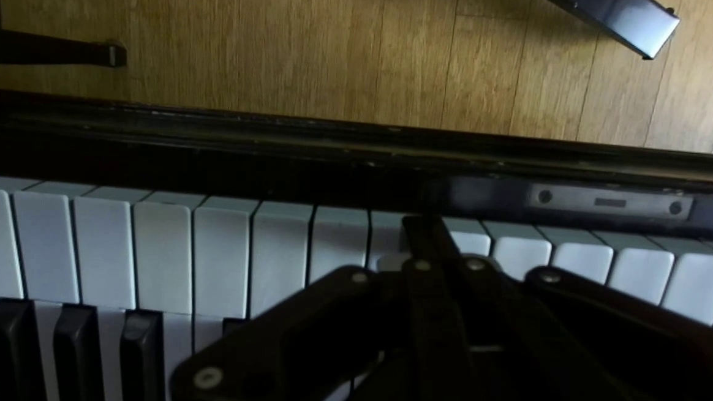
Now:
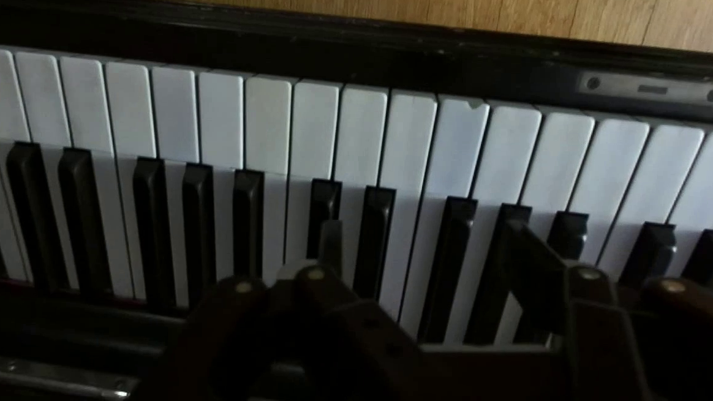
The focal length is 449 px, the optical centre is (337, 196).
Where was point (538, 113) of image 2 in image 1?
[486, 237]
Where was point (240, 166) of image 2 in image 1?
[132, 305]
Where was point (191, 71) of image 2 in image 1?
[64, 196]
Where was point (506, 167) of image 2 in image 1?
hidden
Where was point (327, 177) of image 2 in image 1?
[241, 315]
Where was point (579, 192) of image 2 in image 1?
hidden
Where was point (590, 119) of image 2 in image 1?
[546, 244]
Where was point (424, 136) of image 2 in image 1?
hidden
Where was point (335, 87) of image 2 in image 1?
[245, 211]
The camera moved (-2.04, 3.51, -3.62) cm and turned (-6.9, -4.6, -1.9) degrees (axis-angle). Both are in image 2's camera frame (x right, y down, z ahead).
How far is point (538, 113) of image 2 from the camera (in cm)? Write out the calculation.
Same point in image 1: (486, 237)
Lens distortion: small
Corrected for the turn = (486, 237) rotated by (6.9, 4.6, 1.9) degrees = (526, 189)
Parallax in y = 189 - 113 = 76 px
Pixels from centre = 189 - 196 = -7 px
Depth = (focal length * move down - pixels from centre * move ahead) / parallax = (449 * 3.51 - (-7) * (-3.62)) / 76 = (1575.99 - 25.34) / 76 = 1550.65 / 76 = 20.4 cm
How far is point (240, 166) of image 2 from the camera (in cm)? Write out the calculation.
Same point in image 1: (132, 305)
Lens distortion: small
Corrected for the turn = (132, 305) rotated by (6.9, 4.6, 1.9) degrees = (175, 241)
Parallax in y = 241 - 166 = 75 px
Pixels from centre = 241 - 196 = 45 px
Depth = (focal length * move down - pixels from centre * move ahead) / parallax = (449 * 3.51 - 45 * (-3.62)) / 75 = (1575.99 - (-162.9)) / 75 = 1738.89 / 75 = 23.2 cm
